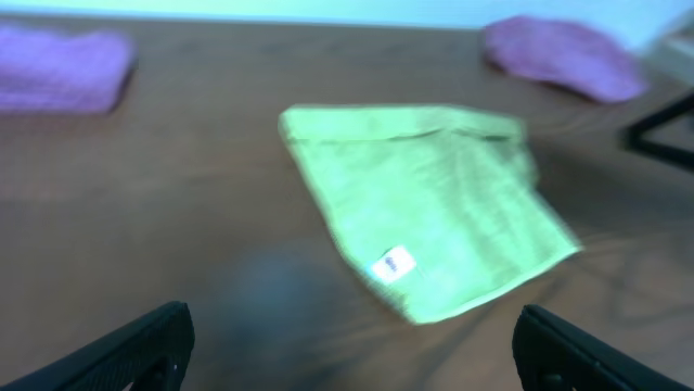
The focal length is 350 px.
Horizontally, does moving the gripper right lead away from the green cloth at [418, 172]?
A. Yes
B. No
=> B
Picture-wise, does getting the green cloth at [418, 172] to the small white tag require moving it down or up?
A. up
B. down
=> B
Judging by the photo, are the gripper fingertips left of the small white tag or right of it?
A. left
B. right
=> A
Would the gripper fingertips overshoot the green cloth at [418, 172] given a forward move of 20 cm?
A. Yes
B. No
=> B
